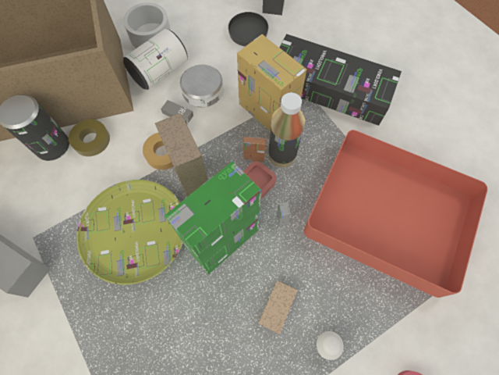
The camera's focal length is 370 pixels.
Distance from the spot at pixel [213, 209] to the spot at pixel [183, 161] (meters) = 0.101
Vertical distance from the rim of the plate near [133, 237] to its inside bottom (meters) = 0.012
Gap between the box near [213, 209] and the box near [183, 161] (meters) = 0.048
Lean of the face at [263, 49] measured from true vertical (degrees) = 90
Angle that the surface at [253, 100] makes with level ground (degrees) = 90
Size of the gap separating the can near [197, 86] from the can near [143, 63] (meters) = 0.021
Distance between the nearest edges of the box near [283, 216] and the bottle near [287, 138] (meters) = 0.090
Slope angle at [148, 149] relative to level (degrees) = 0
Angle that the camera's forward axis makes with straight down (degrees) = 23
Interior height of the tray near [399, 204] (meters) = 0.051
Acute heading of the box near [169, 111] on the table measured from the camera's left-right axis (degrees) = 28
